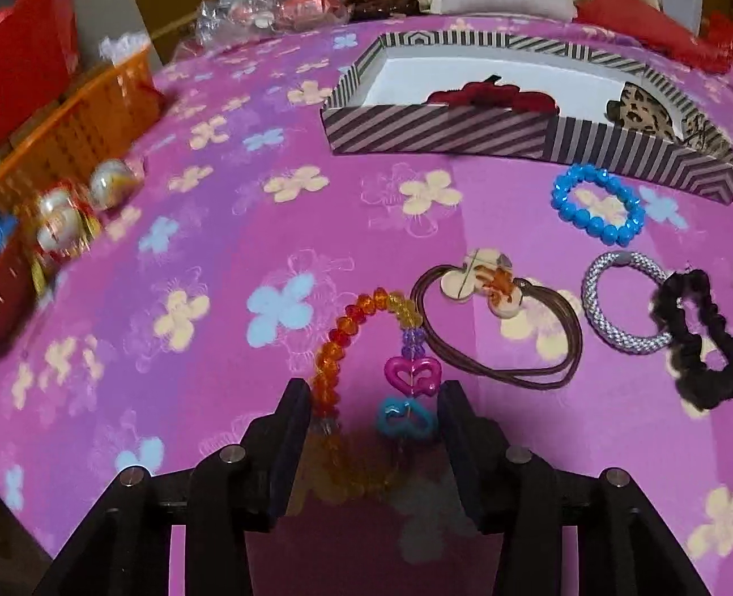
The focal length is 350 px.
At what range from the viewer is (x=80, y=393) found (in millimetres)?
157

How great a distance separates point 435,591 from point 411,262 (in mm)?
143

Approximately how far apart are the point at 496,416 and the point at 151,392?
16.2 centimetres

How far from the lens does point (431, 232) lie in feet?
0.582

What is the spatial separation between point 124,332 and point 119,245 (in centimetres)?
10.1

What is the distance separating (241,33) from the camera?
2.036ft

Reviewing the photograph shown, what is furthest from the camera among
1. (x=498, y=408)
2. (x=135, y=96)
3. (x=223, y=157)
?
(x=135, y=96)

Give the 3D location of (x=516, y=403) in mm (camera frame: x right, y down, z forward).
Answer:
(57, 40, 120)

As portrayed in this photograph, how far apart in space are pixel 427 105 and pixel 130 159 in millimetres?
380

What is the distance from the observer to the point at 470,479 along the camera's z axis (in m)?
0.077

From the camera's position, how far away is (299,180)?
22.6 cm

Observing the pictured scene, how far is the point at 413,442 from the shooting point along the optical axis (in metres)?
0.120

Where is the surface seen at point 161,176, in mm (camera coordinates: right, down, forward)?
(-199, -119, 283)

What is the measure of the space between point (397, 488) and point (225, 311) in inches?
4.71

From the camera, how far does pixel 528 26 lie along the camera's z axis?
412 millimetres

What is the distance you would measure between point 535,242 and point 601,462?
11.0 cm

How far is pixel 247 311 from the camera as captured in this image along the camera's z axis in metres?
0.168

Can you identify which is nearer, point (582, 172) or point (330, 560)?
point (330, 560)

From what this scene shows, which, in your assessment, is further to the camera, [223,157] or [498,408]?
[223,157]

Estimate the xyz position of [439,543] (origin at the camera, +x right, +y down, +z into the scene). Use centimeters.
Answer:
(2.5, 8.4, 9.6)

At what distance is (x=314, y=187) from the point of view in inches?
8.54

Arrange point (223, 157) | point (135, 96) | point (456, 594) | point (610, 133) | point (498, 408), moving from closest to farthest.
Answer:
point (456, 594), point (498, 408), point (610, 133), point (223, 157), point (135, 96)

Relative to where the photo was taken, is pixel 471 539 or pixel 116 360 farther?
pixel 116 360
